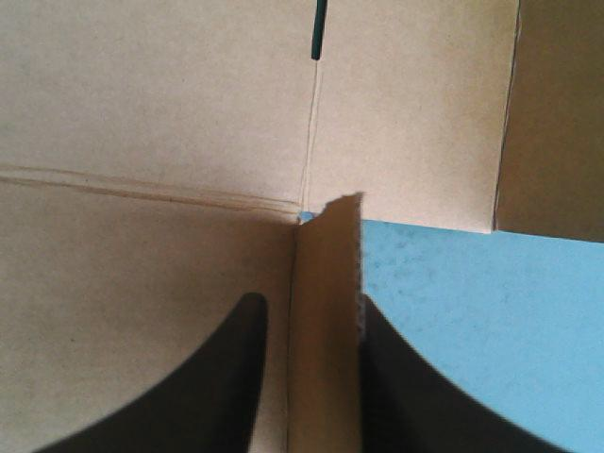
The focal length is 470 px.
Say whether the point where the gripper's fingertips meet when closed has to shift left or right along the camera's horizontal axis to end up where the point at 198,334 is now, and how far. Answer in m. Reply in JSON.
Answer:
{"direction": "left", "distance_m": 0.039}

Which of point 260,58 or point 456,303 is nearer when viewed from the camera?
point 260,58

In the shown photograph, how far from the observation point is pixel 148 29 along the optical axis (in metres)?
0.159

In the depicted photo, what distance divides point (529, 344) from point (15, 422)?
23.3 cm

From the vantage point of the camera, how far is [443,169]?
0.702 feet

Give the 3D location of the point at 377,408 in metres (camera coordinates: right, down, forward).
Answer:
(0.014, 0.036, 0.082)

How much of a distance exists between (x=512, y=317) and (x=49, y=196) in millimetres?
218

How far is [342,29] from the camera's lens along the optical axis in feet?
0.623

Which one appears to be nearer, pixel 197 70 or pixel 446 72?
pixel 197 70

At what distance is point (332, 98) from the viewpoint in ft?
0.623

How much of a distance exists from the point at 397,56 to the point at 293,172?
0.070 metres

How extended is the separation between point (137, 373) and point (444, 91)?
0.563 ft

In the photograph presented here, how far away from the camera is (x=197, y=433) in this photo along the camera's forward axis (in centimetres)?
6.3

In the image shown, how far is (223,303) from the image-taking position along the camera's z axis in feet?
0.575

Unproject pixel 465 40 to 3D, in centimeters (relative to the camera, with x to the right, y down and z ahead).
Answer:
(7.6, -7.6, 21.7)

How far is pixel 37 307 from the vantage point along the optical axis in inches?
5.87

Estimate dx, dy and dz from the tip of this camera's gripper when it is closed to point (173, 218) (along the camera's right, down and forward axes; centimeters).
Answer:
(-4.7, -2.7, 4.4)

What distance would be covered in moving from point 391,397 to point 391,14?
0.555 feet

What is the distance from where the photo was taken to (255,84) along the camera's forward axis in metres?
0.176

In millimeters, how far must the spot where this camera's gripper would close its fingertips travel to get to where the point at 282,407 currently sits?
81

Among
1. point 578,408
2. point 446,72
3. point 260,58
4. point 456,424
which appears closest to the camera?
point 456,424

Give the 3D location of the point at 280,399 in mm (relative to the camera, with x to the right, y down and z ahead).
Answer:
(-8, 78, 186)

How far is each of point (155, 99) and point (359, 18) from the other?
9.0 centimetres

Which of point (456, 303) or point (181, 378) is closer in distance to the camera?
point (181, 378)

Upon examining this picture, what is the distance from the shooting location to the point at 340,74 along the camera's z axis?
0.626 ft

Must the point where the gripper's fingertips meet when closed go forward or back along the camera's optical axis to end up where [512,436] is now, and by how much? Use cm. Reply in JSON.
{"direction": "back", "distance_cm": 5.9}

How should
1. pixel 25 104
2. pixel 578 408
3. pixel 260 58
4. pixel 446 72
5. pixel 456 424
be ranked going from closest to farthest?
pixel 456 424 < pixel 25 104 < pixel 260 58 < pixel 446 72 < pixel 578 408
